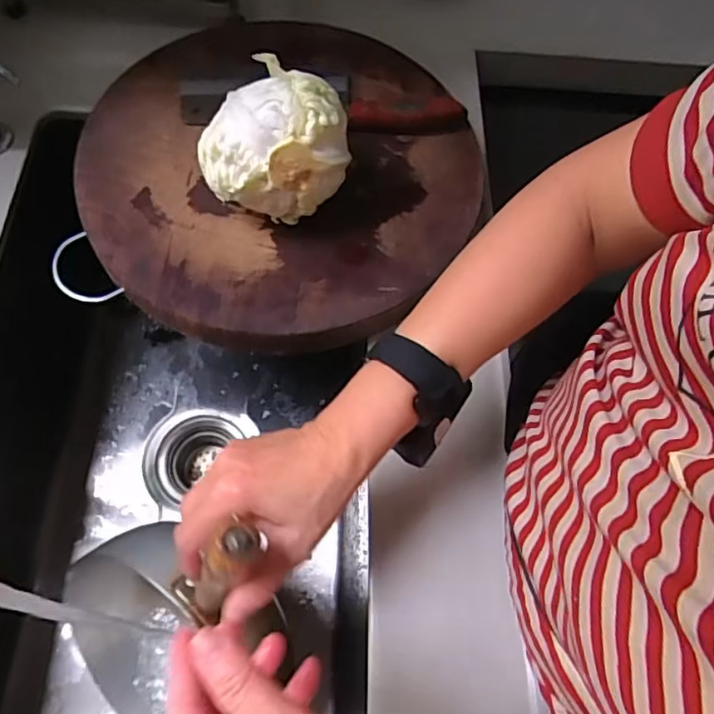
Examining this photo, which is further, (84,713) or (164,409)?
(164,409)

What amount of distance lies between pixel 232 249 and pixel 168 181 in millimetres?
97

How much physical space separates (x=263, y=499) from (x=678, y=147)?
278mm

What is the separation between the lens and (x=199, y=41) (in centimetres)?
58.3

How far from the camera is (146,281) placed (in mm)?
478

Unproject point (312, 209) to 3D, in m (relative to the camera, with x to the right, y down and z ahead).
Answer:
(-0.037, -0.123, 0.483)

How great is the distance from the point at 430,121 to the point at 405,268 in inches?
6.40

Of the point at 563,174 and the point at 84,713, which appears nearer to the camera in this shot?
the point at 563,174

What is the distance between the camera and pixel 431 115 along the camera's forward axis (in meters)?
0.556

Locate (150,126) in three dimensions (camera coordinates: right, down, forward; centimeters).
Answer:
(-19.7, -22.0, 54.5)

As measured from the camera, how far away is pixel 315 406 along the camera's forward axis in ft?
2.394

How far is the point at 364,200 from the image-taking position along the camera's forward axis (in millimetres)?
528

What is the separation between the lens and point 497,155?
0.871 metres

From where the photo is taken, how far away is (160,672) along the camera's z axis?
586 mm

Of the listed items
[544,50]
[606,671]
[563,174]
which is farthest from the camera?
[544,50]

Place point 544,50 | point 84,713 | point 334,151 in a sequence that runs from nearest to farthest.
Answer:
point 334,151
point 84,713
point 544,50

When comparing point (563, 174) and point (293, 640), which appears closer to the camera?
point (563, 174)

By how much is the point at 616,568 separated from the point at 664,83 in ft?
2.298

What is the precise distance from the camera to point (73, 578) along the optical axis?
0.513 m

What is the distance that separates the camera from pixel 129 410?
710 mm

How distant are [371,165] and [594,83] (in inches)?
14.95

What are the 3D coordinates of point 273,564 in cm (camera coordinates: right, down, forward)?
(-4.8, 11.9, 33.5)

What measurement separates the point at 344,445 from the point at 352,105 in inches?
14.52
